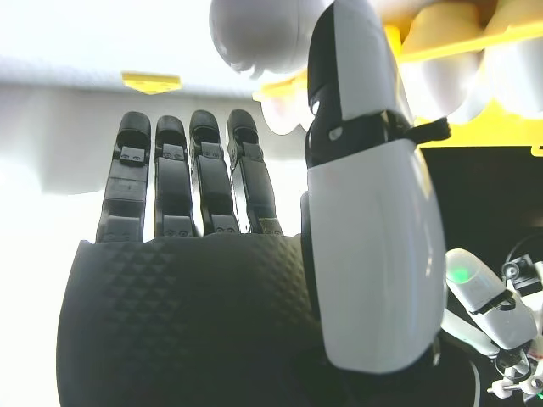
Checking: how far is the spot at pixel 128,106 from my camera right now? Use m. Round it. 0.35 m
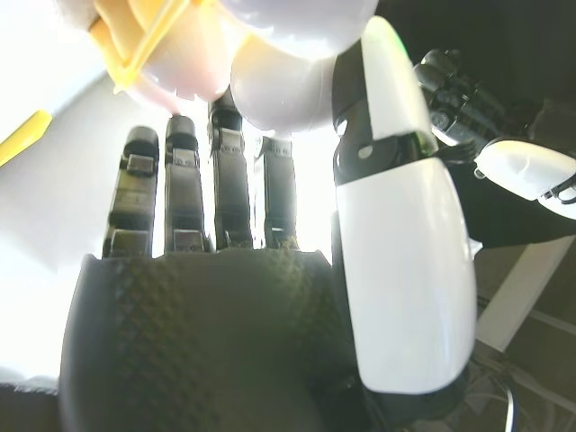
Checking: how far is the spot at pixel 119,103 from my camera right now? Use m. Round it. 0.32 m
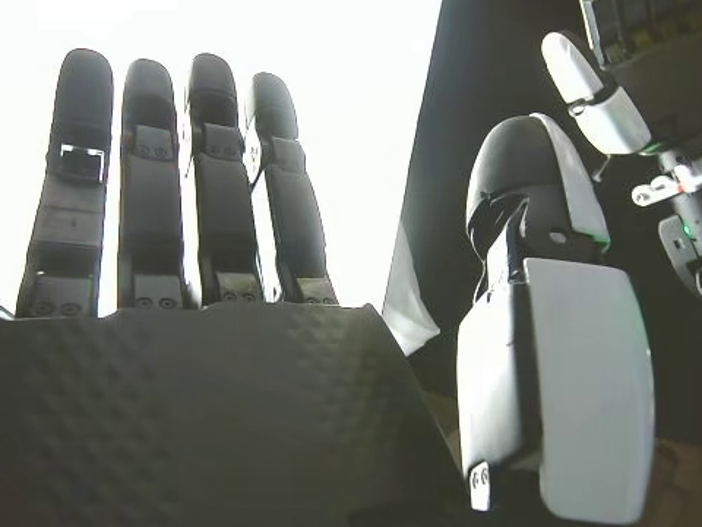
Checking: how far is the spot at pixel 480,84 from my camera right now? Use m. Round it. 0.67 m
